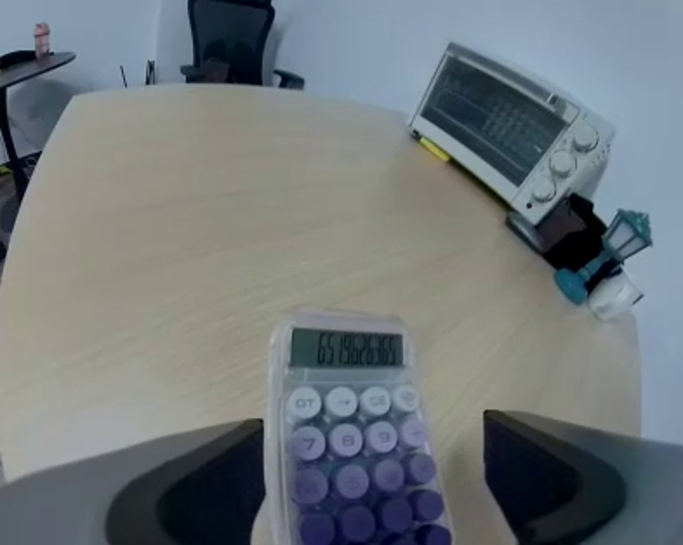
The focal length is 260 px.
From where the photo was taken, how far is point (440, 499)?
0.102 meters

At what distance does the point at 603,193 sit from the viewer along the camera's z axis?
1.646 ft

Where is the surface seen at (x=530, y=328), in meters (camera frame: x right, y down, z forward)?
(0.229, 0.066, 0.267)

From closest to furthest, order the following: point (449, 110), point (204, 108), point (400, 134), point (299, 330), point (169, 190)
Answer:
1. point (299, 330)
2. point (169, 190)
3. point (204, 108)
4. point (449, 110)
5. point (400, 134)

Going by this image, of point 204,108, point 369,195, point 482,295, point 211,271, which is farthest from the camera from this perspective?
point 204,108

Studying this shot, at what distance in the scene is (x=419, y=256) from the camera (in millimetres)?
287

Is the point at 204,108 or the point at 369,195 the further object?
the point at 204,108

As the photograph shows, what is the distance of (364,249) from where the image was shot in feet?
0.864

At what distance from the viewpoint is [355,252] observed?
256mm

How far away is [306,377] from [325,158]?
335mm

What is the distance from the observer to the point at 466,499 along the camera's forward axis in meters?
0.121

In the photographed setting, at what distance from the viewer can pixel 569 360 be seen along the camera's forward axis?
25.2 cm

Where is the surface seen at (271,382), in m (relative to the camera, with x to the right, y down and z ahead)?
(-0.041, 0.063, 0.142)

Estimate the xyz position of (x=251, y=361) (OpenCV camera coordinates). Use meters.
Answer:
(-0.056, 0.054, 0.153)

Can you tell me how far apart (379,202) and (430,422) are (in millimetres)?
273

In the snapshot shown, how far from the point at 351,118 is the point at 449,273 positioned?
0.494m

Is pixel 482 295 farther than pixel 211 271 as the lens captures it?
Yes

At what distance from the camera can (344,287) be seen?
0.220 m

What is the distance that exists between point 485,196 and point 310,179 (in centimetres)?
42.3

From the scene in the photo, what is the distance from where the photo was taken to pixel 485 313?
25.7 cm

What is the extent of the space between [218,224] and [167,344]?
0.389 feet

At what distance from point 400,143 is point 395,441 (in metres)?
0.616

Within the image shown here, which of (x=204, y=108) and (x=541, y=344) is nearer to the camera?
(x=541, y=344)
